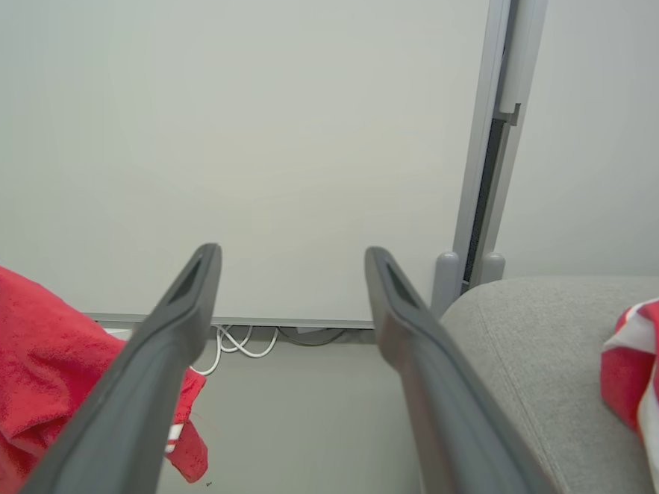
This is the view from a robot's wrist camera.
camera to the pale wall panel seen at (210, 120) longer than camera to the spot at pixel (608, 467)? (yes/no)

yes

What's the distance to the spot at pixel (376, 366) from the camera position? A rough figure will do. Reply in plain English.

Approximately 77 centimetres.

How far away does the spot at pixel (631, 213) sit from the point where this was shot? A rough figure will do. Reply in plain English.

That's 66 centimetres.

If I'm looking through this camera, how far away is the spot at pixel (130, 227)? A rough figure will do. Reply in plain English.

It's roughly 68 centimetres from the lens.

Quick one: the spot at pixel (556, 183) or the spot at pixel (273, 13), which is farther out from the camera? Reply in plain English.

The spot at pixel (556, 183), I'd say.

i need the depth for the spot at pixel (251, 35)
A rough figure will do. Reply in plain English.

It's roughly 53 centimetres from the lens.

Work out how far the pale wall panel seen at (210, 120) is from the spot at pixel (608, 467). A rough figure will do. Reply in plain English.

Around 62 centimetres.

